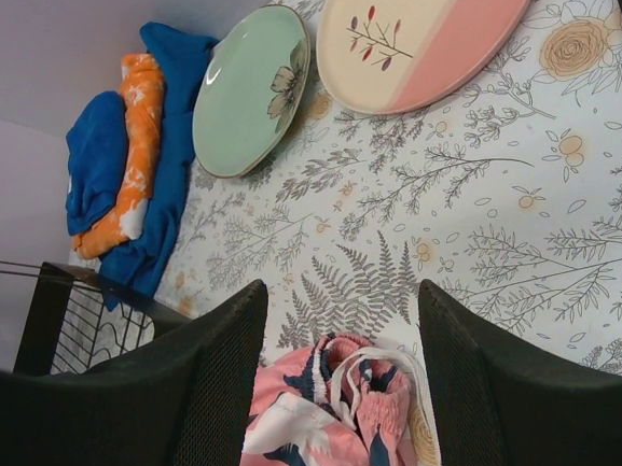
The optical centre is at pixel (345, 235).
Estimate the camera-relative 3D coordinates of the yellow flower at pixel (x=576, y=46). Units: m. Axes: x right, y down, z forward.
Answer: 0.146, -0.119, 0.265
